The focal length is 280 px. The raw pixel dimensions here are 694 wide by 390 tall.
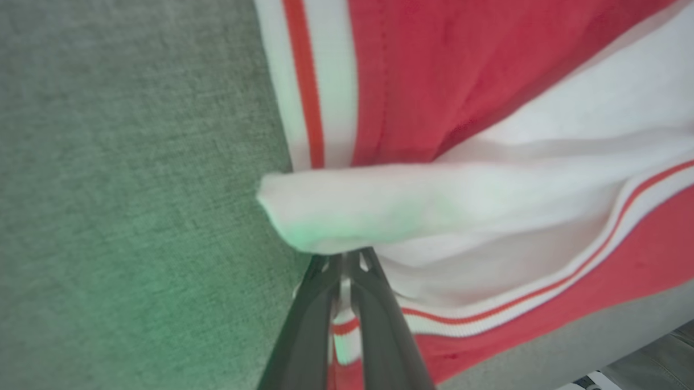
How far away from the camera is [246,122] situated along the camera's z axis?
6.6 cm

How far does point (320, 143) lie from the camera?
71 millimetres

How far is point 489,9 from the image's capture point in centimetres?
6.7

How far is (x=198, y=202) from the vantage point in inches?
2.71

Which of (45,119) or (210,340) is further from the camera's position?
(210,340)

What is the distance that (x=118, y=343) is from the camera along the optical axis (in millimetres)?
77

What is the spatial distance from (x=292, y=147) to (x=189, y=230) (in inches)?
1.34

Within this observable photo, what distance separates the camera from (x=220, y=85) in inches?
2.43

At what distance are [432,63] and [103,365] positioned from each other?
5.03 inches

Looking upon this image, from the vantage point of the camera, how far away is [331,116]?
6.9cm

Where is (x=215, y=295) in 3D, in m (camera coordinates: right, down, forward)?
(-0.038, 0.029, 0.079)

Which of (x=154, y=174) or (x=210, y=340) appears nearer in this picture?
(x=154, y=174)

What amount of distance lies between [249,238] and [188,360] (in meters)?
0.049

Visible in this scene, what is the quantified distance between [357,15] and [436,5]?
19 millimetres

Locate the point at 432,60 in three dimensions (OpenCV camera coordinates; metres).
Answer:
(0.022, -0.034, 0.070)

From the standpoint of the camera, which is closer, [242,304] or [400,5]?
[400,5]

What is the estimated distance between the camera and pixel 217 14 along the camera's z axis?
0.057 metres
